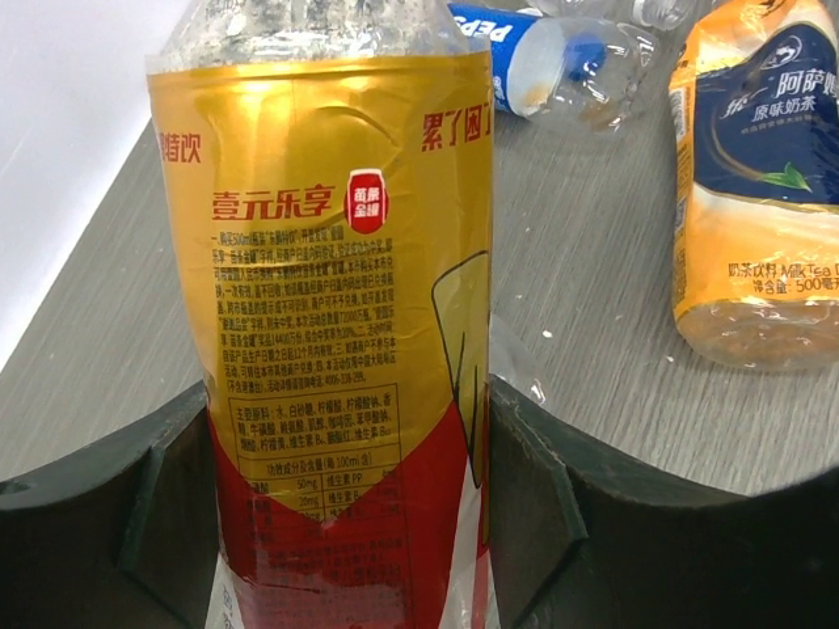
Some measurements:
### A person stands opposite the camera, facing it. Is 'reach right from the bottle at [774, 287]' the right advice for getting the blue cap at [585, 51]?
yes

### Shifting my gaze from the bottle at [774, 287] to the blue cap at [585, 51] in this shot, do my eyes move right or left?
left

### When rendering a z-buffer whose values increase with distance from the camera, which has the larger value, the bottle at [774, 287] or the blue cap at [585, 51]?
the blue cap

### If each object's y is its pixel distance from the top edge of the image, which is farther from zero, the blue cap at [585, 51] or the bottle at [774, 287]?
the bottle

